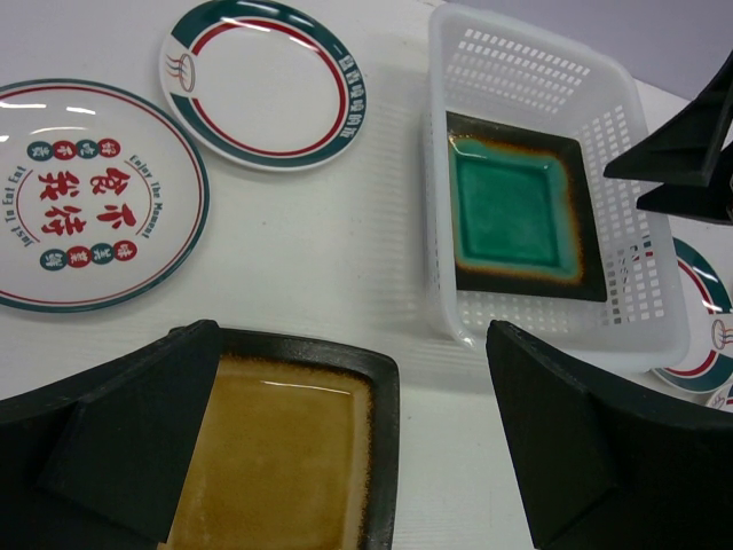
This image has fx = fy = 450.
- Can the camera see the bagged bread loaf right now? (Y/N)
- N
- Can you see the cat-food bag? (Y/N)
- N
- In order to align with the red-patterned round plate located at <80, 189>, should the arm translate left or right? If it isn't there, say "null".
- left
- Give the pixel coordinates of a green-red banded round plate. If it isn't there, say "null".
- <269, 80>
